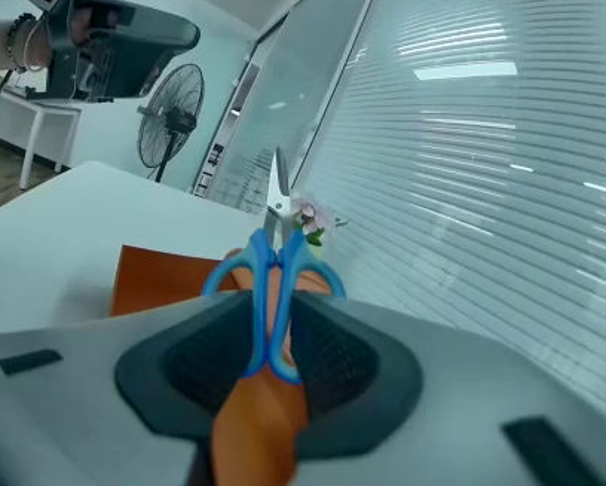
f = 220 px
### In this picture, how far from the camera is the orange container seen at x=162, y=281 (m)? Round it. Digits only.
0.24

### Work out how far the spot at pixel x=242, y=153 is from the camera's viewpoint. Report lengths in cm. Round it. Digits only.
123

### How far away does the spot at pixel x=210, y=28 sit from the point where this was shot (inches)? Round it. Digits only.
62

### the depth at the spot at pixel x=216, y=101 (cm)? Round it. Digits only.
197

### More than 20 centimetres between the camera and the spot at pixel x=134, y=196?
yep

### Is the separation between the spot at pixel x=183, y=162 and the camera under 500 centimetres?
yep

